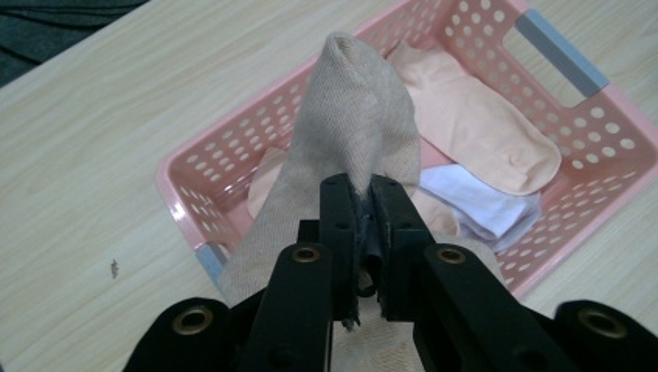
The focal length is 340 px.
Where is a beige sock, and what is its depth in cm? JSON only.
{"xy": [472, 123], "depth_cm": 31.4}
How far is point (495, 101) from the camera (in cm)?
31.4
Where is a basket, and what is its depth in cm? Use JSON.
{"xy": [601, 132], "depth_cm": 25.6}
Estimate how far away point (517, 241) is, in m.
0.271
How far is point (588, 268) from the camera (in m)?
0.295
